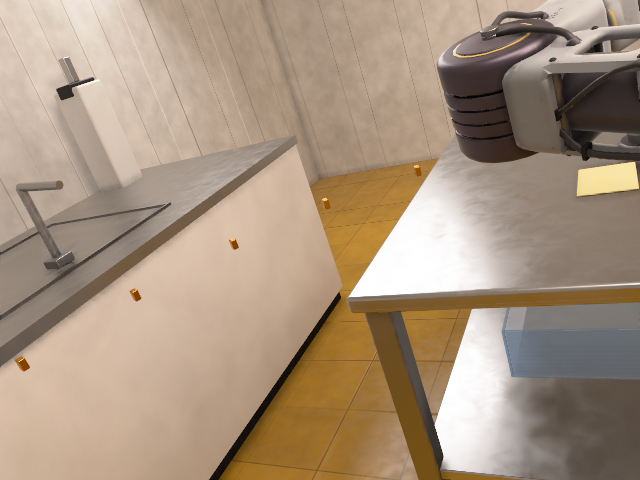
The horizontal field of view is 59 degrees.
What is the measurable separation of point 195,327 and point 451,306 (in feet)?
3.849

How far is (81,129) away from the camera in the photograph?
2763mm

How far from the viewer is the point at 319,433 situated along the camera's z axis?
6.858 feet

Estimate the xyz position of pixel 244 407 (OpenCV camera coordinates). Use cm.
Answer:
(-29.2, 64.7, 217.0)

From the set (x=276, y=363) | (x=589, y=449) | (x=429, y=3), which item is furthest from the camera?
(x=429, y=3)

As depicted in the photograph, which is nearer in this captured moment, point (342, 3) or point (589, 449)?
point (589, 449)

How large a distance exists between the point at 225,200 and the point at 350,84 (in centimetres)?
285.5

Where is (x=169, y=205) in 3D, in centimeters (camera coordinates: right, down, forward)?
(-57.9, -13.3, 216.2)

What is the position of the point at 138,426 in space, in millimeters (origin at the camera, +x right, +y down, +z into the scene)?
(-554, 570, 1716)

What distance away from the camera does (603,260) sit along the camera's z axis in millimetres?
970

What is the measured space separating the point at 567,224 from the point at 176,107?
3.047 metres

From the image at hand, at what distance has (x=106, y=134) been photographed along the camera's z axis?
2.771m

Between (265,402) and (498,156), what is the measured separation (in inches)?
79.02

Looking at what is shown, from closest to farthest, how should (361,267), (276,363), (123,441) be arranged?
(123,441) < (276,363) < (361,267)

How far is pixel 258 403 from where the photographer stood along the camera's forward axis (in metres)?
2.249

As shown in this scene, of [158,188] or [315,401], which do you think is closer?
[315,401]

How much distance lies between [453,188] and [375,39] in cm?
330.5

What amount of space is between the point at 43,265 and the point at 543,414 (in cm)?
163.3

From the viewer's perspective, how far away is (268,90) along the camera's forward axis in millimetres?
4671

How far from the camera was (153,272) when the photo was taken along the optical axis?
1.830 meters

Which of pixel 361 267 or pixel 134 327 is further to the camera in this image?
pixel 361 267

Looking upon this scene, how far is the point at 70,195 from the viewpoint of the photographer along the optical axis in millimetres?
2918

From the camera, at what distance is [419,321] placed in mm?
2565
